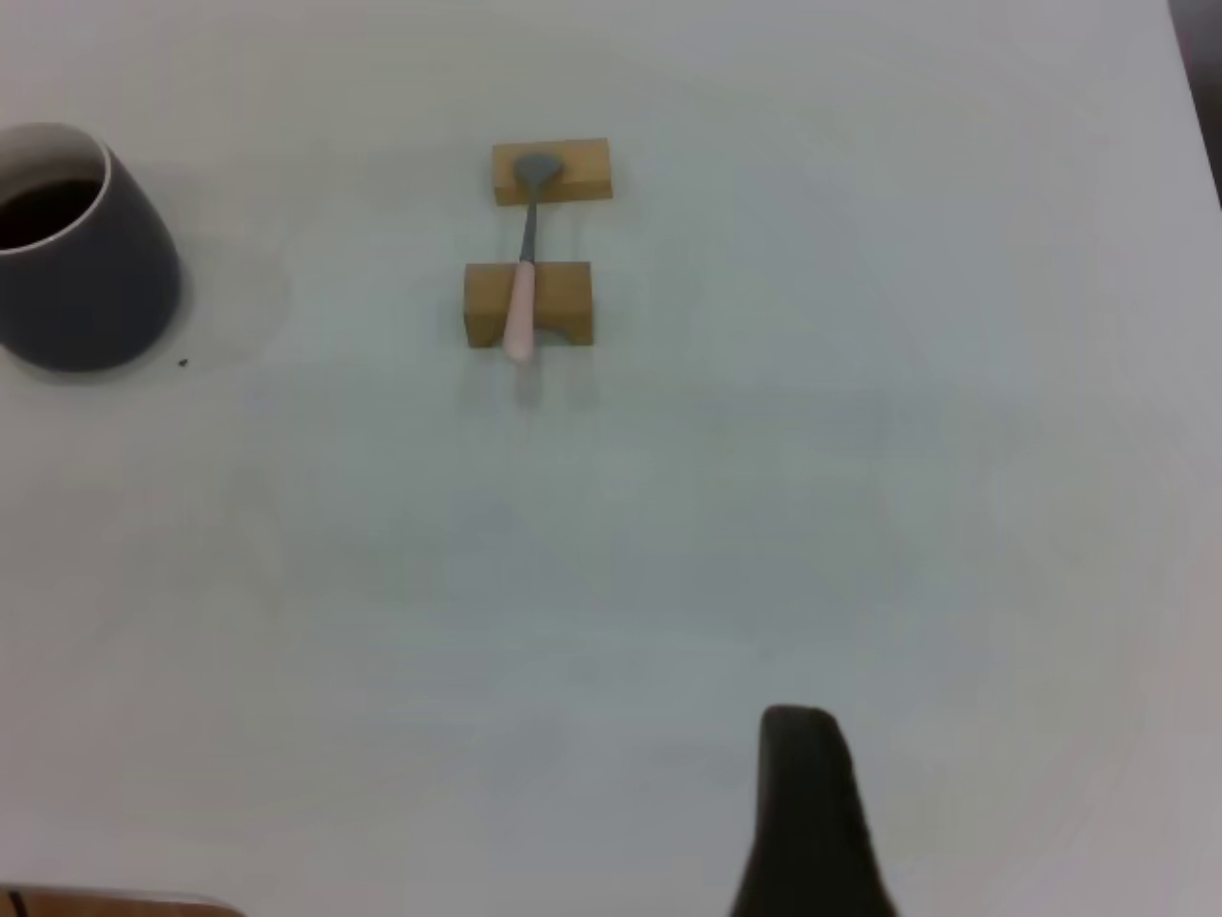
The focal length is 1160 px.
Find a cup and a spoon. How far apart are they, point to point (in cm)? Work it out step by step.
Cup: pixel (79, 268), depth ≈ 47.0 cm
Spoon: pixel (522, 289), depth ≈ 50.0 cm
Difference in the image plane ≈ 17.5 cm
Depth difference = 50.0 − 47.0 = 3.0 cm
Distance = √(difference in the image plane² + depth difference²) = √(17.5² + 3.0²) = 17.8 cm
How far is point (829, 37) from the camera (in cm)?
61.2
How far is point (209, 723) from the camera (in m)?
0.439
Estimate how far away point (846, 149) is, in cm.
57.4
